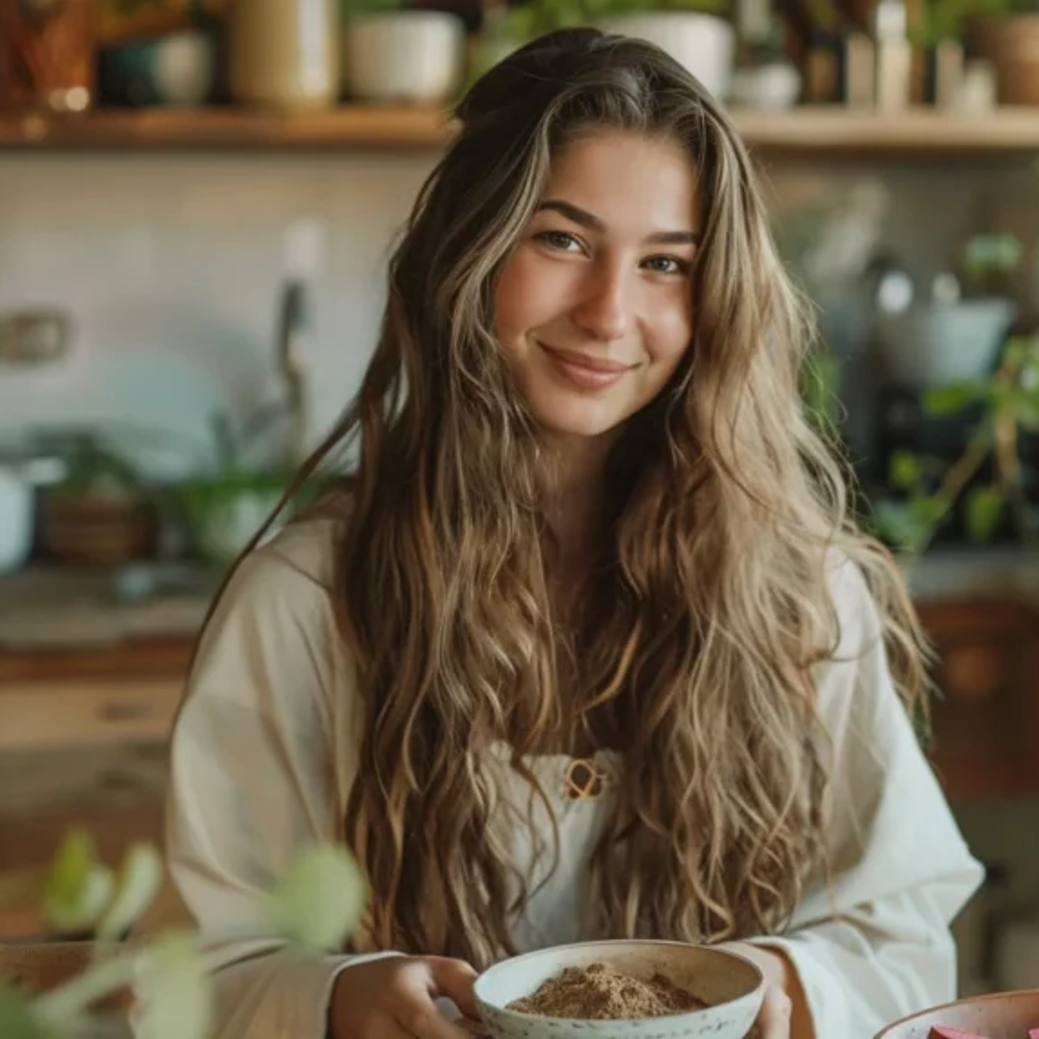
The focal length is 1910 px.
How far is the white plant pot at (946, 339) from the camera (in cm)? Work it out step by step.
Edge pixels: (879, 335), (1012, 323)
Real span ~ 21.8 cm
Span in pixels = sqrt((1012 - 879)**2 + (335 - 323)**2) = 134 px
Depth = focal length * real span / span in pixels = 1910 * 21.8 / 134 = 310.7 cm
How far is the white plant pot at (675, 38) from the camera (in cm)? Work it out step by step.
Edge pixels: (599, 22), (726, 97)
Real span ~ 23.2 cm
Span in pixels = sqrt((726 - 599)**2 + (97 - 22)**2) = 147 px
Depth = focal length * real span / span in pixels = 1910 * 23.2 / 147 = 301.4 cm
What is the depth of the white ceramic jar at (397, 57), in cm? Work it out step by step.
Edge pixels: (344, 57), (463, 57)
Real span ~ 18.3 cm
Span in pixels = 463 - 344 = 119 px
Depth = focal length * real span / span in pixels = 1910 * 18.3 / 119 = 293.7 cm
